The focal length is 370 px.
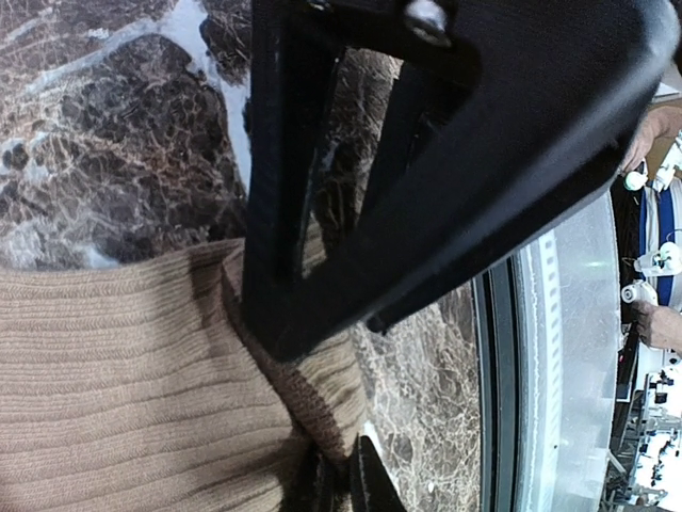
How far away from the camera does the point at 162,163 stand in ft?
0.247

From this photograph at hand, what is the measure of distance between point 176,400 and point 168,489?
2.1 cm

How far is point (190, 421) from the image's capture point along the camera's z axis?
0.070 meters

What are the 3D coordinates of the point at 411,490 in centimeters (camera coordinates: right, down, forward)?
(3.1, 9.1, 12.1)

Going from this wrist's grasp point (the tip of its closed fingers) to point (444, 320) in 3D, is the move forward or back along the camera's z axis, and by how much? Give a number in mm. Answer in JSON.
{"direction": "forward", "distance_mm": 46}

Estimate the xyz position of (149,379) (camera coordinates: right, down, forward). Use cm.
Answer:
(-3.7, 2.5, 6.6)

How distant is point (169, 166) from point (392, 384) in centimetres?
9.4

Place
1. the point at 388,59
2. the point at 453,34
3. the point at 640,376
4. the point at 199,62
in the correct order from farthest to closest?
the point at 640,376, the point at 388,59, the point at 199,62, the point at 453,34

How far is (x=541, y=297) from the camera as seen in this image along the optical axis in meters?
0.203

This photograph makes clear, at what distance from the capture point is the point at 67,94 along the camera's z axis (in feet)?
0.199

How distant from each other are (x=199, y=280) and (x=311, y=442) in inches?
1.95

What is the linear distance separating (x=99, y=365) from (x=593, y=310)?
41.1 centimetres

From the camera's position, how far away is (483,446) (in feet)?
0.517

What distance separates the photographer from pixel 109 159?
2.65 inches

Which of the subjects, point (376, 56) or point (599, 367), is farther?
point (599, 367)

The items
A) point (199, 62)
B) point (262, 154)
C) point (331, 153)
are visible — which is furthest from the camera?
point (331, 153)

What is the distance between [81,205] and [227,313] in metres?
0.040

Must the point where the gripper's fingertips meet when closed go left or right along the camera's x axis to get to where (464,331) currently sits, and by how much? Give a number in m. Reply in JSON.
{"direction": "right", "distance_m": 0.054}

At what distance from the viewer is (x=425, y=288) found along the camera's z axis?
9.1 cm

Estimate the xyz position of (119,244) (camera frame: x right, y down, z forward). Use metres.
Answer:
(-0.045, -0.003, 0.069)

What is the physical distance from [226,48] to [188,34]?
12mm

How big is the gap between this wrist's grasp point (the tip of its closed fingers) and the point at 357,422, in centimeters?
1.2

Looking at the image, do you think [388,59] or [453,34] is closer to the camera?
[453,34]

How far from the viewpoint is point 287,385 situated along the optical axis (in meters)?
0.084

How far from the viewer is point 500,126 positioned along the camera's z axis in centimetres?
3.2

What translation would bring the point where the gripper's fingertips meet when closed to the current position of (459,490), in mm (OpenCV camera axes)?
(59, 57, 51)

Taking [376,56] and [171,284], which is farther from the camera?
[376,56]
